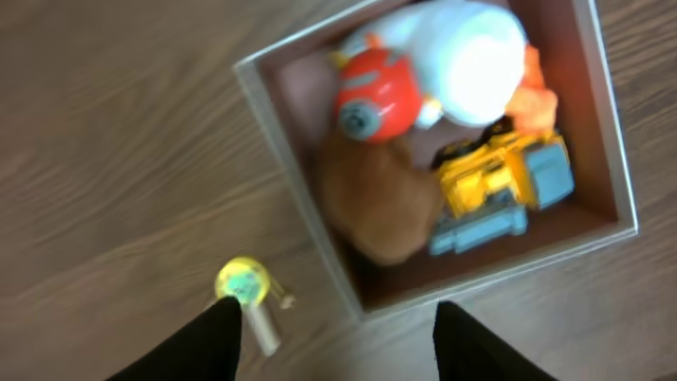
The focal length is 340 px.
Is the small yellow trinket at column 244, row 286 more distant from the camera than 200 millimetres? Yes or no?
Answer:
yes
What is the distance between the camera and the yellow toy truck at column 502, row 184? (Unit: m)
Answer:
~0.234 metres
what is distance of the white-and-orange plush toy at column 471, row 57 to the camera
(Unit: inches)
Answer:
~8.0 inches
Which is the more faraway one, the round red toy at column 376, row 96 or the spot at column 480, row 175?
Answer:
the spot at column 480, row 175
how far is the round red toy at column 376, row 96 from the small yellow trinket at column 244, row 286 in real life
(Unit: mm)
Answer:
~232 millimetres
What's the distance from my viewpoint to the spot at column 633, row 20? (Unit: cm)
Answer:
~26.0 centimetres
